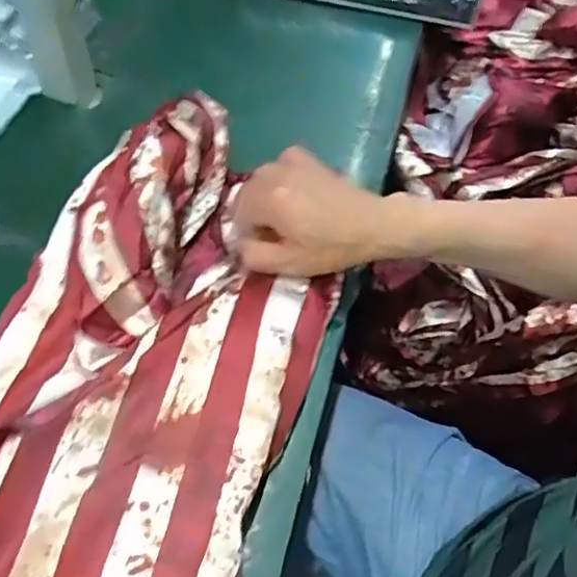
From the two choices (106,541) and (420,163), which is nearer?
(106,541)

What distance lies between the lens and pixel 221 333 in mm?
425

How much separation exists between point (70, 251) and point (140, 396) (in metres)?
0.12

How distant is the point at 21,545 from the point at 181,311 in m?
0.17

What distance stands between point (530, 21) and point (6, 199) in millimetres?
781

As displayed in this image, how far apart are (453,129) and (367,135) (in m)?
0.20

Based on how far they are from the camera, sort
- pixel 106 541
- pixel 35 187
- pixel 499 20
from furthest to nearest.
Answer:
pixel 499 20
pixel 35 187
pixel 106 541

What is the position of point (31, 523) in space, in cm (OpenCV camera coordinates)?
(-13.6, 12.5, 33.1)

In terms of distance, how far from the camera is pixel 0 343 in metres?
0.41

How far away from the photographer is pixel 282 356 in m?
0.42

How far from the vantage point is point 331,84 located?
758mm

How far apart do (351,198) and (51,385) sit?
25.1 centimetres

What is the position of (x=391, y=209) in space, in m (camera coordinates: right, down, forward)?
(0.080, -0.062, 0.455)

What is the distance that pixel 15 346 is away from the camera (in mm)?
406

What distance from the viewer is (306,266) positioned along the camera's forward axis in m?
0.47

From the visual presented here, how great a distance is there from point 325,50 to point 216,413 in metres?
0.54

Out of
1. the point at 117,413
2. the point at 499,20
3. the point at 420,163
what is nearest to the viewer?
the point at 117,413

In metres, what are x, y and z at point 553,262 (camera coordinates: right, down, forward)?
(0.195, -0.019, 0.423)

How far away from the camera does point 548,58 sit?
81.3 centimetres

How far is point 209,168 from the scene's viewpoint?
1.635 feet

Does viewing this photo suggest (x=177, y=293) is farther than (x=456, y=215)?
Yes

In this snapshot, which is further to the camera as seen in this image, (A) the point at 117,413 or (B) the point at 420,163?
(B) the point at 420,163

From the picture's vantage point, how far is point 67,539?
321 millimetres
